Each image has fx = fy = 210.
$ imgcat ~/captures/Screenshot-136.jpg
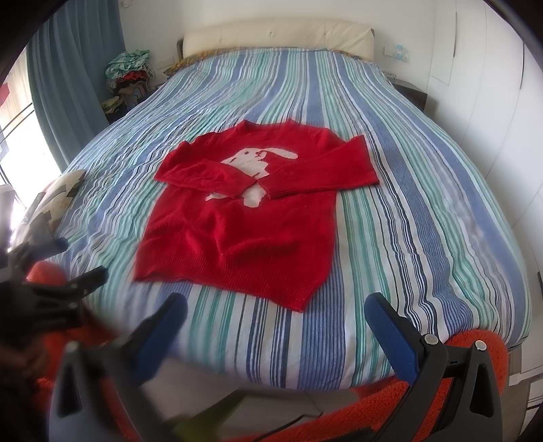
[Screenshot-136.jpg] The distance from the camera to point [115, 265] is 0.280 meters.
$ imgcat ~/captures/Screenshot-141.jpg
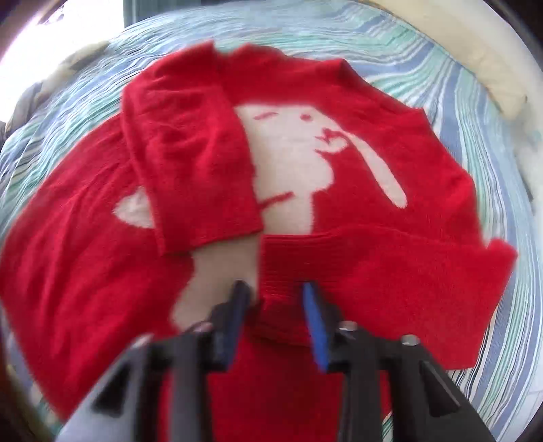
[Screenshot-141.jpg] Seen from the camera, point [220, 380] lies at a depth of 0.084 meters.
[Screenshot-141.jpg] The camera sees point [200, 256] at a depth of 0.108 meters.
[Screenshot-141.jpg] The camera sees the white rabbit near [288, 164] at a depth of 0.142 meters.
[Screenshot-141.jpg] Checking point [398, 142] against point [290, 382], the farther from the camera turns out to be point [398, 142].
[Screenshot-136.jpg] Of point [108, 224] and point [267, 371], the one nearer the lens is point [267, 371].
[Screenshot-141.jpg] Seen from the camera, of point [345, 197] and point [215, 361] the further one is point [345, 197].
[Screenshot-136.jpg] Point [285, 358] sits 0.212 meters from the camera.
